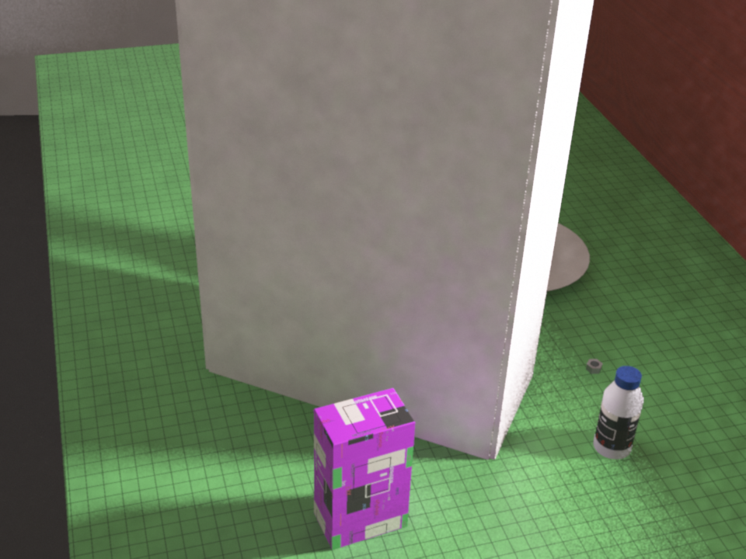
the bottle at (619, 414) z-depth: 1.26 m
the box at (362, 467) z-depth: 1.12 m
the nut at (594, 366) z-depth: 1.43 m
the spot at pixel (676, 50) z-depth: 1.77 m
the spot at pixel (475, 446) z-depth: 1.29 m
